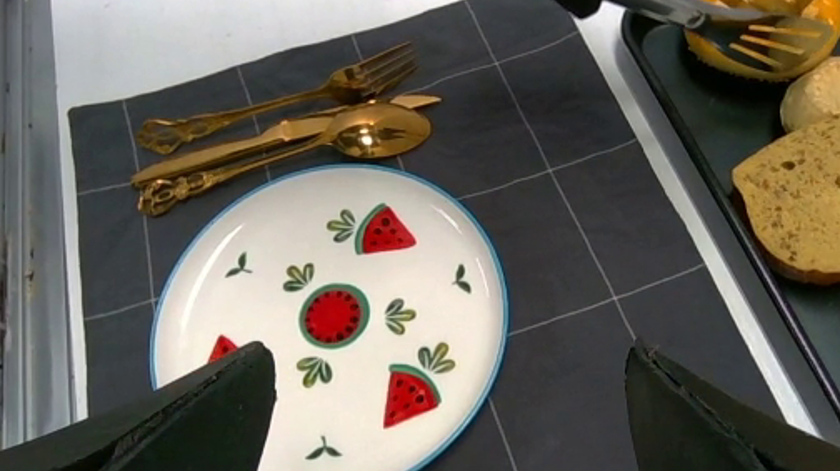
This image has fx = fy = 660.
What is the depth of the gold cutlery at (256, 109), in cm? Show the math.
Real size ~ 20.1 cm
Opposite edges: (142, 144), (415, 62)
Size in pixels = sqrt((415 - 142)**2 + (144 - 62)**2) = 285 px
Depth = focal length * real size / size in pixels = 660 * 20.1 / 285 = 46.5 cm
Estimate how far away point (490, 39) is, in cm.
46.8
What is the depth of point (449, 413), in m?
0.352
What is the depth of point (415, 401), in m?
0.358
